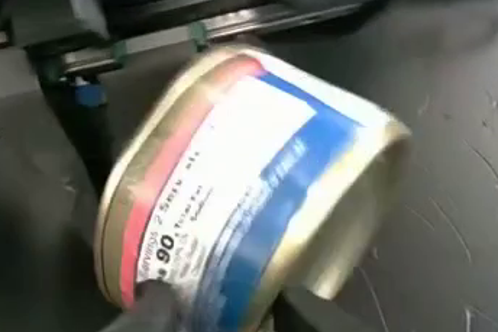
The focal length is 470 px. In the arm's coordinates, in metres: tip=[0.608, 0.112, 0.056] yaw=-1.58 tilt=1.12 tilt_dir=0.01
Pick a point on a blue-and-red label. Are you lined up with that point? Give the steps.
Blue-and-red label: pixel (233, 183)
Spot straight below the gripper: (234, 302)
Error right in the picture ≈ 0.000 m
Error up in the picture ≈ 0.016 m
Picture right, in the arm's axes = (cos(yaw), sin(yaw)) = (cos(-1.58), sin(-1.58)) = (-0.009, -1.000)
Picture up, in the arm's axes = (-sin(yaw), cos(yaw)) = (1.000, -0.009)
Move = error right × picture right + error up × picture up = 0.000 × (-0.009, -1.000) + 0.016 × (1.000, -0.009) = (0.016, 0.000) m
Target = tip + move = (0.608, 0.112) + (0.016, 0.000) = (0.624, 0.112) m
Length of the move = √(0.016² + 0.000²) = 0.016 m
Lined up (within 0.02 m)? 0.016 < 0.02, so yes
